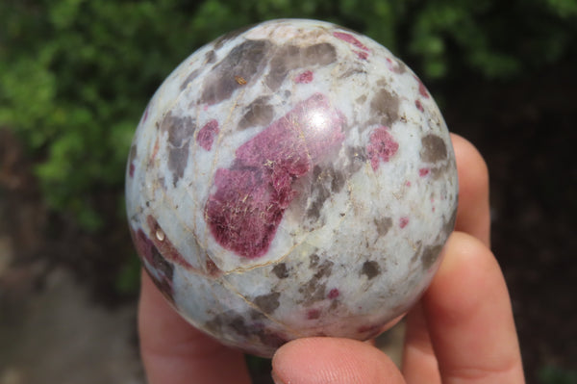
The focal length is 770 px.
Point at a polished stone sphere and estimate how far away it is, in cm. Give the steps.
Pixel: (290, 187)
Opposite edges: (152, 276), (429, 94)
Size in pixels = √((429 - 152)² + (276 - 94)²) = 331 px
True size ≈ 6.2 cm
Depth = focal length × true size / size in pixels = 770 × 6.2 / 331 = 14.4 cm
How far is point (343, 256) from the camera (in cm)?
14.1
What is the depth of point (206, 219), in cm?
14.3
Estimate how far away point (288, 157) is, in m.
0.140
